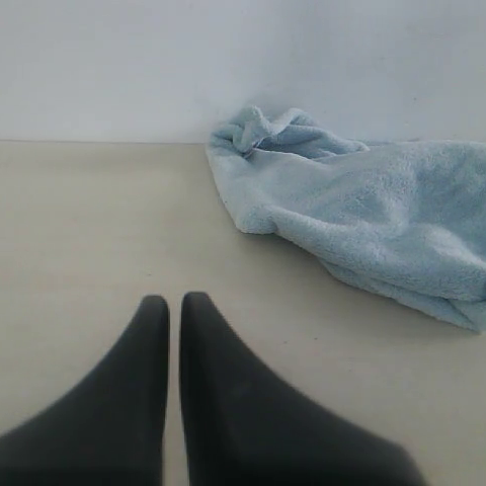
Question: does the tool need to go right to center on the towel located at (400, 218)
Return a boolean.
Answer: True

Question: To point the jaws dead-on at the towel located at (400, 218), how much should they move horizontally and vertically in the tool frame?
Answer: Right 0.198 m / down 0.082 m

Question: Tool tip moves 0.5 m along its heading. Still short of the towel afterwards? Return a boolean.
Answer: False

